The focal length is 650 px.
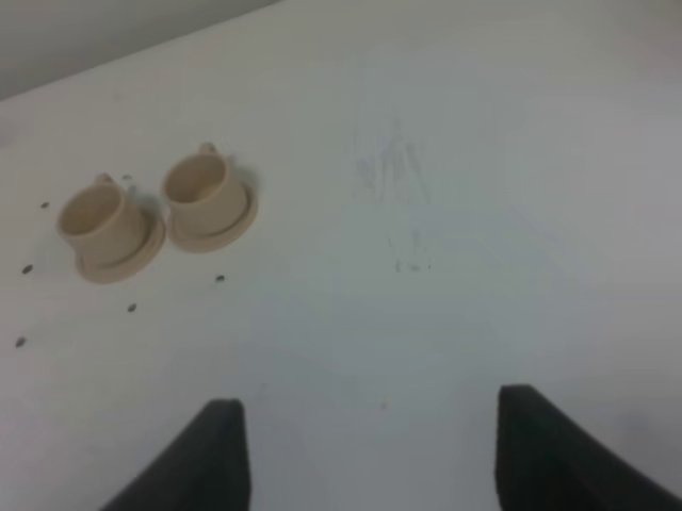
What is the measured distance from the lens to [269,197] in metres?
0.574

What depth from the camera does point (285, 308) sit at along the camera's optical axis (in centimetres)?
49.6

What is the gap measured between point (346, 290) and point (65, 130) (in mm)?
405

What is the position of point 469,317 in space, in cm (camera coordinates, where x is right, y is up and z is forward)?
(8.8, -4.3, 45.5)

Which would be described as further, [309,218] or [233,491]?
[309,218]

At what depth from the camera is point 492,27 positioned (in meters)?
0.661

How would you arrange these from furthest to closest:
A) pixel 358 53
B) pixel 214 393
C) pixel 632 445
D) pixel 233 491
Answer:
pixel 358 53 > pixel 214 393 > pixel 632 445 > pixel 233 491

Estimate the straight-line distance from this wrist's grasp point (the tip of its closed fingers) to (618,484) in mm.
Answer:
50

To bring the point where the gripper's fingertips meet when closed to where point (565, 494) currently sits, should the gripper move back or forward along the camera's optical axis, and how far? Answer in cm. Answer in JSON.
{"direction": "back", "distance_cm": 3.5}

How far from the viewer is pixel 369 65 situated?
2.180ft

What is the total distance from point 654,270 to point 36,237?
1.708 ft

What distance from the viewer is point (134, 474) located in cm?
43.7

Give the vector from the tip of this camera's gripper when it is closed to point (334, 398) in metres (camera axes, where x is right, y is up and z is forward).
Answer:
(-0.009, -0.066, 0.319)

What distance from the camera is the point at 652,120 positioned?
0.533 metres

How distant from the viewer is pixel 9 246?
1.989 ft

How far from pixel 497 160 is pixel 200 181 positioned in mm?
249

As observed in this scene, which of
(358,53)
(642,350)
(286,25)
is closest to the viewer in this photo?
(642,350)

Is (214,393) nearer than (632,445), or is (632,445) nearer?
(632,445)

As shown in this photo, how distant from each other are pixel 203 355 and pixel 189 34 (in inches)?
17.99

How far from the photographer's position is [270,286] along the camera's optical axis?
51.1cm

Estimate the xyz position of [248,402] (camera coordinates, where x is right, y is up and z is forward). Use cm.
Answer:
(-6.6, -10.2, 45.1)

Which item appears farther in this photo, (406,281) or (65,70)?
(65,70)

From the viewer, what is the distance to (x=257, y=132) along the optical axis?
634 mm

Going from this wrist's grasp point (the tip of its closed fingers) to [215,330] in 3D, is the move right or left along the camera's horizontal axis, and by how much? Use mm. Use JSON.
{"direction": "left", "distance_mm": 100}

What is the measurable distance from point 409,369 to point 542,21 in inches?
15.89

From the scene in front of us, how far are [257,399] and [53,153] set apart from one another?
39.6cm

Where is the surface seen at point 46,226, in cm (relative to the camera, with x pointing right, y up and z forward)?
(-27.8, 2.8, 61.2)
